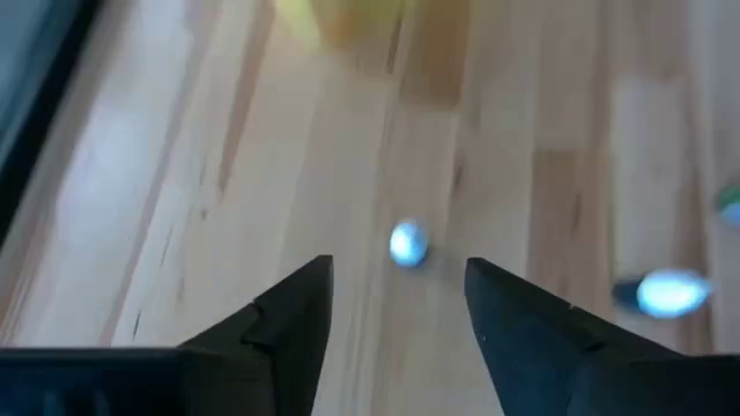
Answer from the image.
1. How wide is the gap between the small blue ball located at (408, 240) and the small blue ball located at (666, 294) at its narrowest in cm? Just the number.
9.5
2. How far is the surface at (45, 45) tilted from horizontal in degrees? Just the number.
12
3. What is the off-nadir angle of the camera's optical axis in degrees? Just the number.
18
